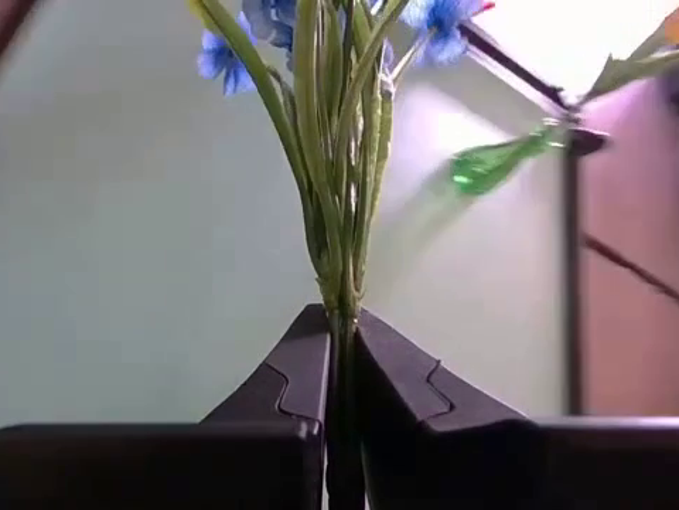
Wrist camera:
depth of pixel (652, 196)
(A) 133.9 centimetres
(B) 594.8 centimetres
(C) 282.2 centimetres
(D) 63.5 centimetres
(C)
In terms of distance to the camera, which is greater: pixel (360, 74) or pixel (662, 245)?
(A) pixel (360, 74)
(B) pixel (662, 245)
(B)
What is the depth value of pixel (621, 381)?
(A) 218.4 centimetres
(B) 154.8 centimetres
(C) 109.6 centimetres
(A)
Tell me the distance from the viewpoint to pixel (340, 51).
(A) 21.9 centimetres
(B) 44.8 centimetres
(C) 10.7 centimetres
(C)
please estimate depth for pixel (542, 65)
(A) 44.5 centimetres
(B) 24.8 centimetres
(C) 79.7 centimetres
(C)
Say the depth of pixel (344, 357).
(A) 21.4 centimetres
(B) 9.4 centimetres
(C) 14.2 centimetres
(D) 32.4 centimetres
(B)
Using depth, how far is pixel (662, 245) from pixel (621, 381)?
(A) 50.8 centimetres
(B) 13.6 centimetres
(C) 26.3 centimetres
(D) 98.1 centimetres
(D)
